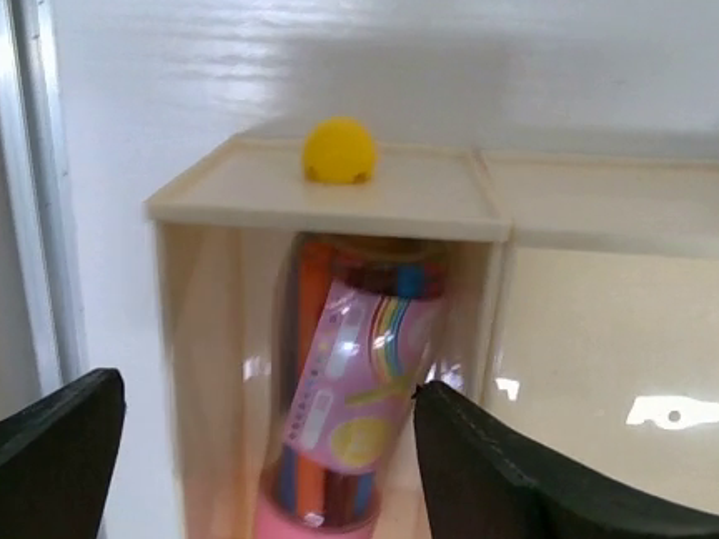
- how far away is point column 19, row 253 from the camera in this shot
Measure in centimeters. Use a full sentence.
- Relative to the camera, point column 19, row 253 sits at a depth of 24.4 cm.
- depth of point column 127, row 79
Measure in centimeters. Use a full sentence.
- The image puts point column 127, row 79 at a depth of 19.8 cm.
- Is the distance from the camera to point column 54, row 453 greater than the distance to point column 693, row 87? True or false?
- False.
